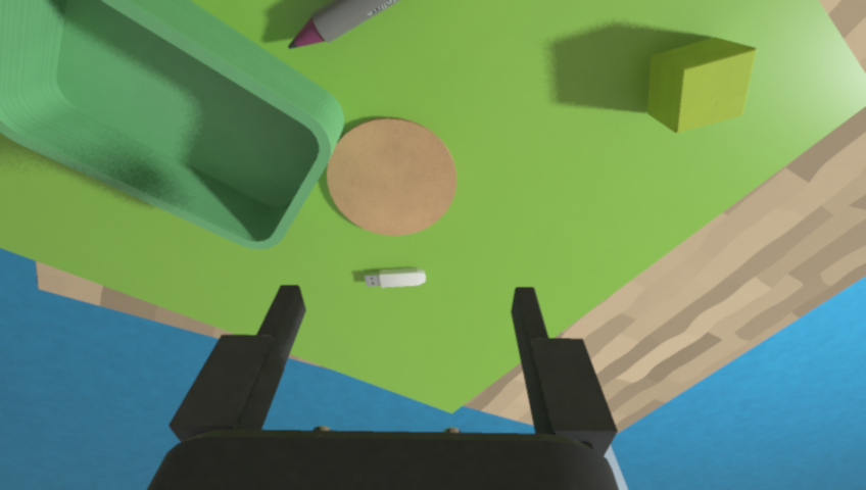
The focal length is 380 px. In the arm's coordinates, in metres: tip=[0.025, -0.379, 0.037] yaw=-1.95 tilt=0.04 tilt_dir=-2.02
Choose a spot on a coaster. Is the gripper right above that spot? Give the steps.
Coaster: at (391, 176)
Where the gripper would land: (411, 176)
Error right in the picture ≈ -0.014 m
Error up in the picture ≈ 0.001 m
Picture right, in the arm's axes = (cos(yaw), sin(yaw)) = (cos(-1.95), sin(-1.95)) = (-0.370, -0.929)
Picture up, in the arm's axes = (-sin(yaw), cos(yaw)) = (0.929, -0.370)
Move = error right × picture right + error up × picture up = -0.014 × (-0.370, -0.929) + 0.001 × (0.929, -0.370) = (0.006, 0.013) m
Target = tip + move = (0.025, -0.379) + (0.006, 0.013) = (0.031, -0.366) m
Distance to move = √(0.006² + 0.013²) = 0.014 m
Lined up (within 0.02 m)? 0.014 < 0.02, so yes
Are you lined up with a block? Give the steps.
Block: at (700, 83)
Where the gripper would land: (411, 176)
Error right in the picture ≈ 0.152 m
Error up in the picture ≈ 0.066 m
Picture right, in the arm's axes = (cos(yaw), sin(yaw)) = (cos(-1.95), sin(-1.95)) = (-0.370, -0.929)
Picture up, in the arm's axes = (-sin(yaw), cos(yaw)) = (0.929, -0.370)
Move = error right × picture right + error up × picture up = 0.152 × (-0.370, -0.929) + 0.066 × (0.929, -0.370) = (0.005, -0.166) m
Target = tip + move = (0.025, -0.379) + (0.005, -0.166) = (0.030, -0.545) m
Distance to move = √(0.005² + (-0.166)²) = 0.166 m
Lined up (within 0.02 m)? 0.166 ≥ 0.02, so no
